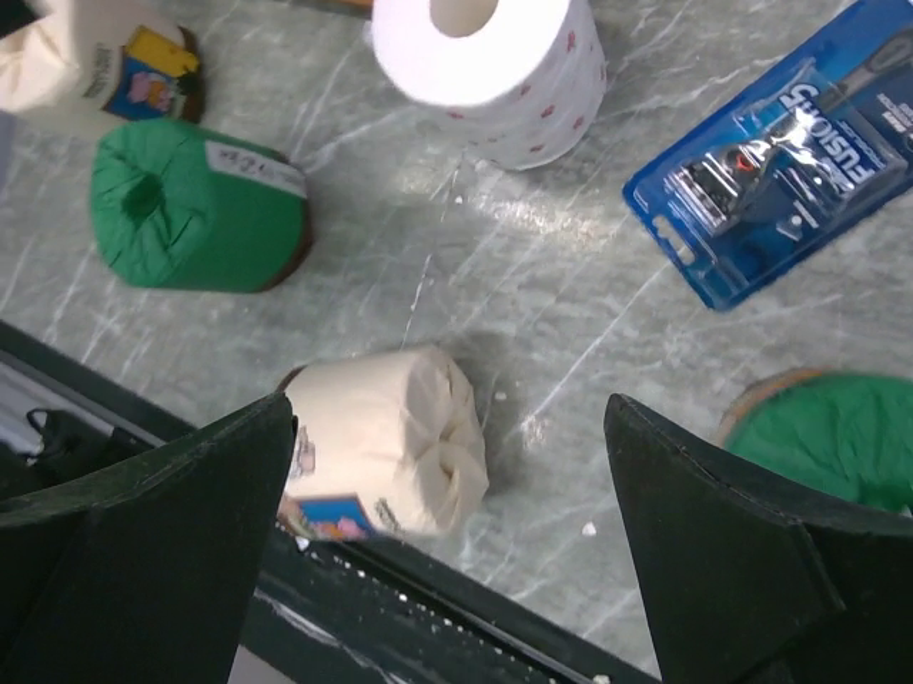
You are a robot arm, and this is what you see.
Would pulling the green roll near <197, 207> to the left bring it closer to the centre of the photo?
No.
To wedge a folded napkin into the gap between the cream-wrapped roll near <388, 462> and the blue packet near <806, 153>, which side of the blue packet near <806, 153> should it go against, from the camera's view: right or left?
Left.
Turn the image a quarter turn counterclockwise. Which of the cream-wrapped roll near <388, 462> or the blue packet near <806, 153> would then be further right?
The cream-wrapped roll.
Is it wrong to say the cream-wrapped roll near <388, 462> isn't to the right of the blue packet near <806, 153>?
No.
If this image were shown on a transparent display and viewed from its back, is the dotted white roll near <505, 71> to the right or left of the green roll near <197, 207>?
Left.
